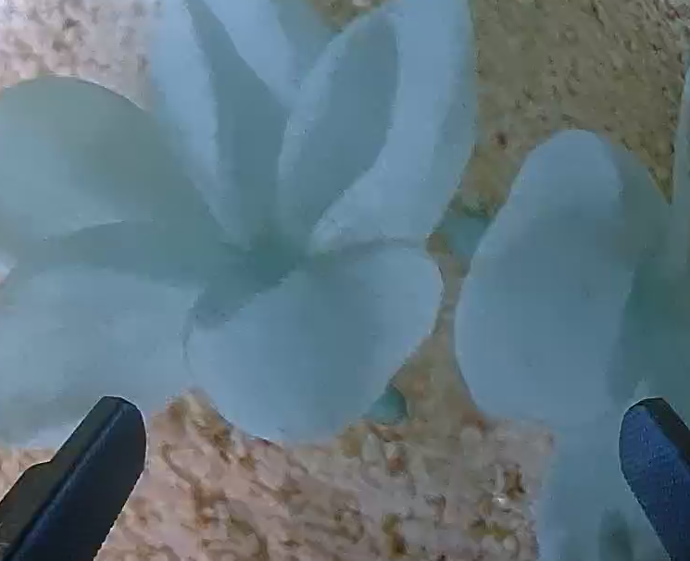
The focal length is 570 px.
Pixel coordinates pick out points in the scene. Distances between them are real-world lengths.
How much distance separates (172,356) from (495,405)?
91 mm

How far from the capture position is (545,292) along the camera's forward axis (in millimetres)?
157

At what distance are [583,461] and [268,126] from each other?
0.446 feet

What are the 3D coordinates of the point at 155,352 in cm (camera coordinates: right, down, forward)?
(-5.2, 2.0, 15.0)

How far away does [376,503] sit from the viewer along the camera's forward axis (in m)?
0.153

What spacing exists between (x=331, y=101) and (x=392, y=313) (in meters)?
0.062

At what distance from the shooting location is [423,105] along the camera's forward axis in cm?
15.7

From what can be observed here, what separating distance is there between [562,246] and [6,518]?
15.3cm

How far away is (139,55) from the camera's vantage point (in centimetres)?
15.1

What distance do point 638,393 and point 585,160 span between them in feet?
0.246

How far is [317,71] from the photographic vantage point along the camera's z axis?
15.5cm

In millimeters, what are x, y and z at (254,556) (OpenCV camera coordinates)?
(-27, 80, 150)

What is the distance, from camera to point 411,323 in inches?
6.09

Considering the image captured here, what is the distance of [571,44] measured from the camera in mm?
160

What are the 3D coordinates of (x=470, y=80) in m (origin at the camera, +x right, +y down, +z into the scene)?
(0.036, -0.059, 0.158)

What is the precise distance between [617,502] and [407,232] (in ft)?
0.360

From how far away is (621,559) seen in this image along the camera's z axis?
15.7 cm

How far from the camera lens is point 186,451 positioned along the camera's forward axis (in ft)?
0.491
